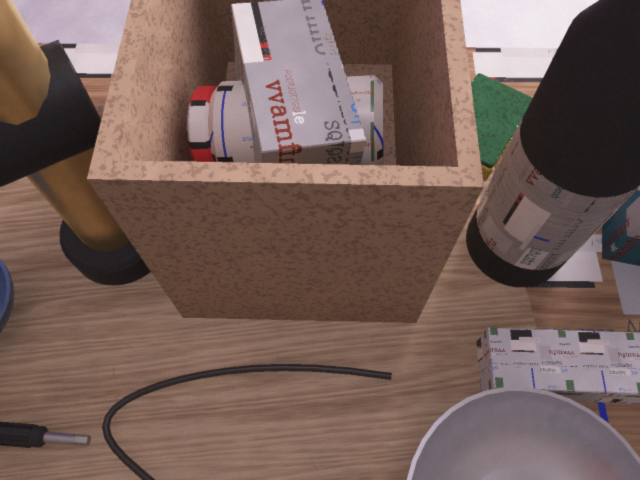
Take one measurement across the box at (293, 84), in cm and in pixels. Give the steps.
Actual size ≈ 6.7 cm
Opposite edges: (245, 95), (344, 74)
Size in the image = √((344 − 245)² + (95 − 74)²) = 101 px
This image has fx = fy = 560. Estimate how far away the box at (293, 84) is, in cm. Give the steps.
Distance from the camera = focal length × actual size / size in the image = 560 × 6.7 / 101 = 37.1 cm
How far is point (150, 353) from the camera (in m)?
0.47
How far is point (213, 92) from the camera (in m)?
0.40
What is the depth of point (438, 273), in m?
0.38
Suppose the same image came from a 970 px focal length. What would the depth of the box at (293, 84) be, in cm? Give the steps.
Distance from the camera = focal length × actual size / size in the image = 970 × 6.7 / 101 = 64.3 cm
